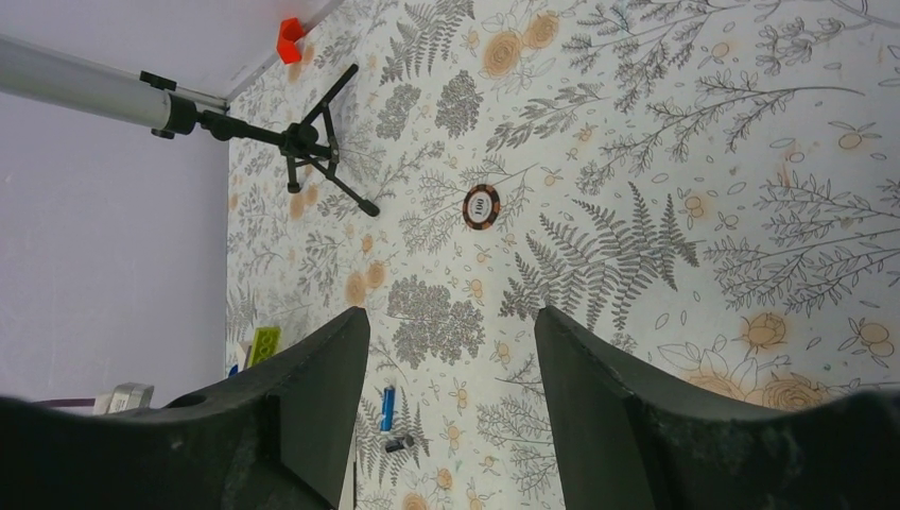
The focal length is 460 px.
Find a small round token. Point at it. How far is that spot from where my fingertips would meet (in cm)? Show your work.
Where the fingertips would meet: pixel (451, 316), depth ≈ 14.9 cm
Small round token: pixel (482, 197), depth ≈ 39.6 cm
Forward = object depth - fingertip depth = 39.6 - 14.9 = 24.7 cm
Right of the fingertips ≈ 2.5 cm
Down from the fingertips ≈ -7.2 cm
Total distance = √(forward² + right² + down²) = √(24.7² + 2.5² + (-7.2)²) = 25.8 cm
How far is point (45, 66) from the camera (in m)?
0.303
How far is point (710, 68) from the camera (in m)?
0.280
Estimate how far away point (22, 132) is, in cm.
68.4
